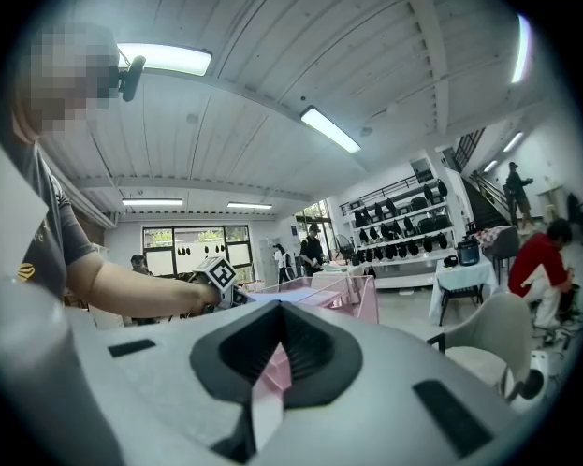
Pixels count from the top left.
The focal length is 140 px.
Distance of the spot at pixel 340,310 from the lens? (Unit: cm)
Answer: approximately 38.6cm
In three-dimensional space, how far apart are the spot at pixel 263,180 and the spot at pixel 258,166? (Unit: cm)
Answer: approximately 53.4cm
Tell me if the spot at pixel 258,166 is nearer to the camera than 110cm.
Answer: no
